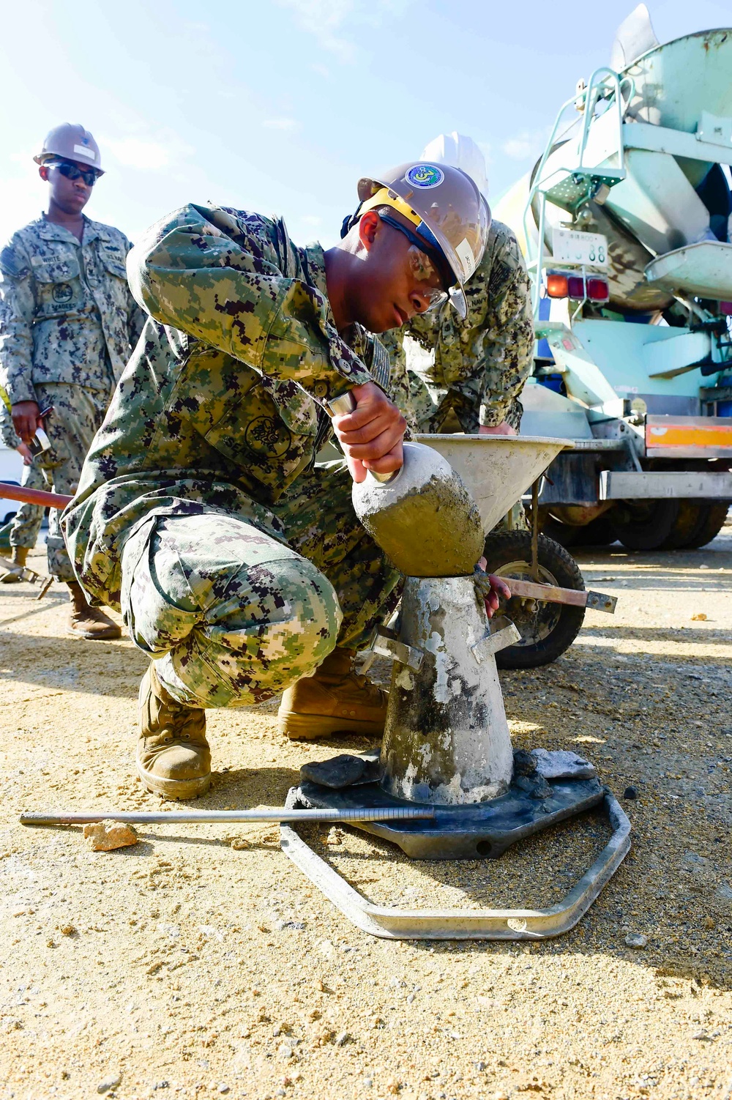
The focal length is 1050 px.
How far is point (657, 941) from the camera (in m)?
1.20
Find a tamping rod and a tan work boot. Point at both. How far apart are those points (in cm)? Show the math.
Tamping rod: pixel (228, 816), depth ≈ 142.0 cm
Tan work boot: pixel (171, 742), depth ≈ 161.6 cm
Offset across the image ≈ 12.9 cm
Depth offset = 161.6 - 142.0 = 19.6 cm
Distance = √(offset across the image² + depth offset²) = √(12.9² + 19.6²) = 23.5 cm
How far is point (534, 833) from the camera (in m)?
1.43
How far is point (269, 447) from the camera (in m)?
1.62
